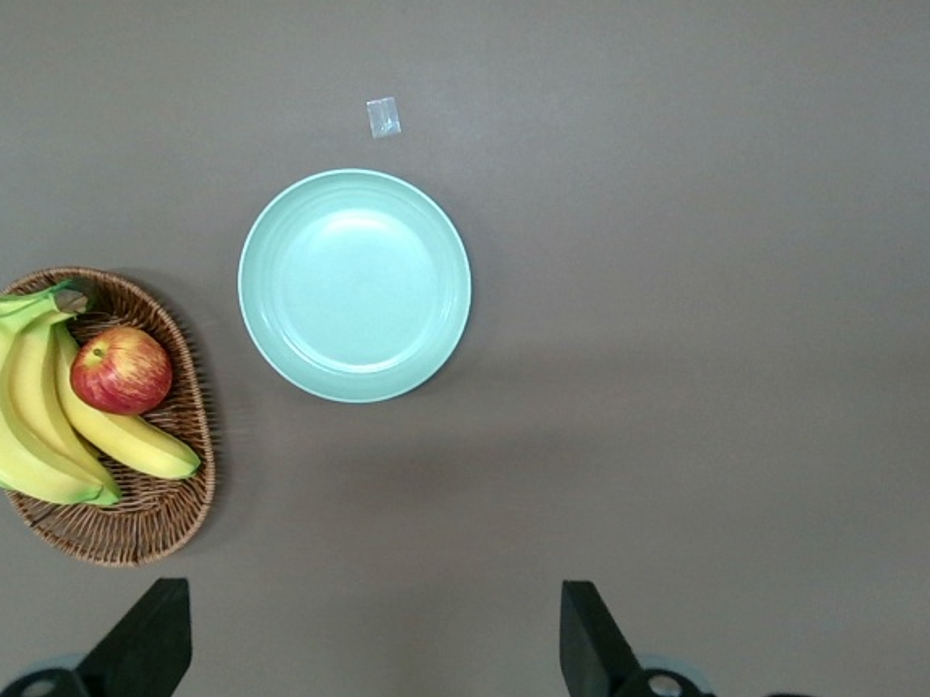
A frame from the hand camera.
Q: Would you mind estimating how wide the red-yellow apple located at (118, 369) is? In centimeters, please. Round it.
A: roughly 7 cm
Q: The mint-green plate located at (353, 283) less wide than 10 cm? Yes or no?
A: No
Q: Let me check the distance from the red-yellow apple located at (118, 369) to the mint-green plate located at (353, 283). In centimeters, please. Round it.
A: My estimate is 20 cm.
